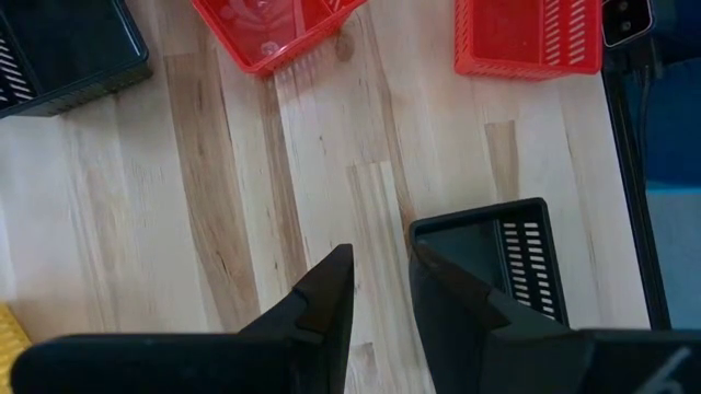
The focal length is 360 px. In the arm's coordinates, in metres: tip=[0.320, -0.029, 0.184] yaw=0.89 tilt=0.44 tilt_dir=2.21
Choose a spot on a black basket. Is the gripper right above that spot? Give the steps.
Black basket: pixel (73, 50)
Going straight down, the gripper lands at: (339, 239)
Gap right in the image ~ -0.215 m
Gap up in the image ~ 0.153 m
Image right, in the arm's axes = (cos(yaw), sin(yaw)) = (cos(0.89), sin(0.89)) = (0.629, 0.777)
Image up, in the arm's axes = (-sin(yaw), cos(yaw)) = (-0.777, 0.629)
Move = gap right * image right + gap up * image up = -0.215 * (0.629, 0.777) + 0.153 * (-0.777, 0.629) = (-0.254, -0.071) m
Target = tip + move = (0.320, -0.029) + (-0.254, -0.071) = (0.066, -0.100) m
Length of the move = sqrt((-0.254)**2 + (-0.071)**2) = 0.264 m
Lined up (within 0.02 m)? 0.264 >= 0.02, so no
